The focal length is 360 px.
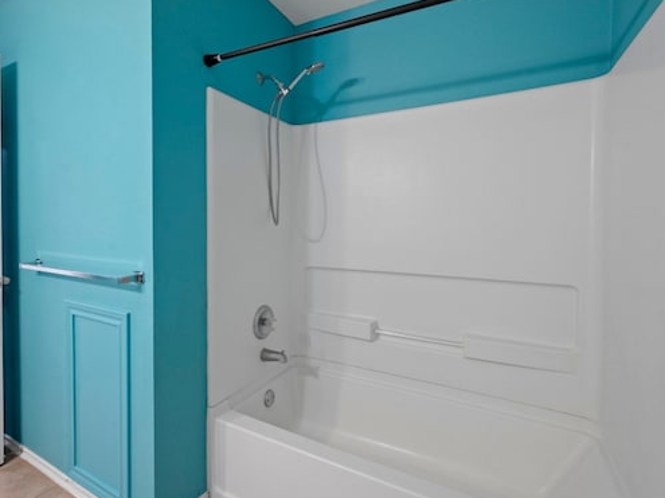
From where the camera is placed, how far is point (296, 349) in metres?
2.11

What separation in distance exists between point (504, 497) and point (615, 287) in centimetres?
97

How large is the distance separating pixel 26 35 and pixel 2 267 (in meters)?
1.12

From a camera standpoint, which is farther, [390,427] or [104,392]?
[390,427]

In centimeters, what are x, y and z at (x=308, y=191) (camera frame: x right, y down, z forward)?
(-15, -33, 205)

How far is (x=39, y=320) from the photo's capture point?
62.6 inches

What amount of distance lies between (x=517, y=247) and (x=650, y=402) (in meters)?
0.70

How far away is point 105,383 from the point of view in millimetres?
1388

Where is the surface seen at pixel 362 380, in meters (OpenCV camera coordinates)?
(0.14, 0.69, 1.96)

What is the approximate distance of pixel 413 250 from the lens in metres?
1.83

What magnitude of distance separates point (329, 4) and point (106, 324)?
1.90 m

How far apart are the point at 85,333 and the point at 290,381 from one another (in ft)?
3.52

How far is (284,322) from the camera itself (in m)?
2.03

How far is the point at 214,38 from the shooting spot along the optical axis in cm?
148

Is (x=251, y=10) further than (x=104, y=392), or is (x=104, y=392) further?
(x=251, y=10)

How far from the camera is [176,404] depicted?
53.7 inches

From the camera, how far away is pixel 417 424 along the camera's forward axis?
1.84m

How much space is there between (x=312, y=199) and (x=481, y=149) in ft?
2.88

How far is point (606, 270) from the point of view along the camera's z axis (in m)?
1.51

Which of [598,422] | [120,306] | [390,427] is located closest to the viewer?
[120,306]

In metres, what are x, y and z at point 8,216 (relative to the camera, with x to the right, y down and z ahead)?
(-1.65, -0.16, 1.68)

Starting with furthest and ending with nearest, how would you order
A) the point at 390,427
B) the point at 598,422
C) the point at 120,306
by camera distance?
the point at 390,427 > the point at 598,422 > the point at 120,306

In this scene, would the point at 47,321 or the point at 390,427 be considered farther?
the point at 390,427
